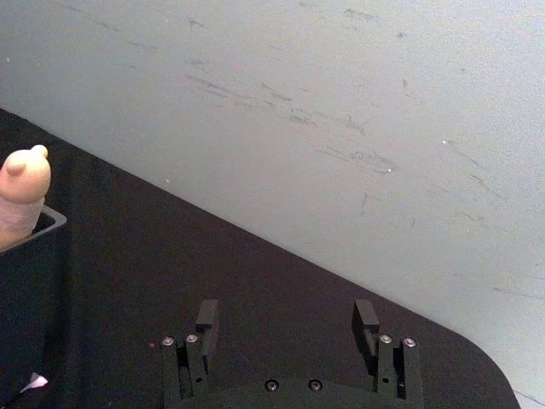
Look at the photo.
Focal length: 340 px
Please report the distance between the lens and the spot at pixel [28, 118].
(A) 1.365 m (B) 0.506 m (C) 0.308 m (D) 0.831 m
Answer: B
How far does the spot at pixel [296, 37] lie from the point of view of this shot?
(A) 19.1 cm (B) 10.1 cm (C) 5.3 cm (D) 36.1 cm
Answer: D
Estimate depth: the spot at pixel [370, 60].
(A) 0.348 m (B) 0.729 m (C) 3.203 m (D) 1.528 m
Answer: A
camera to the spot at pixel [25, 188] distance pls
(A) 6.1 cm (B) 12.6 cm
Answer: B
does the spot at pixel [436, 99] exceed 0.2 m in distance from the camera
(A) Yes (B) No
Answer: A
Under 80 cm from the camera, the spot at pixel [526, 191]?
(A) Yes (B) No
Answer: A
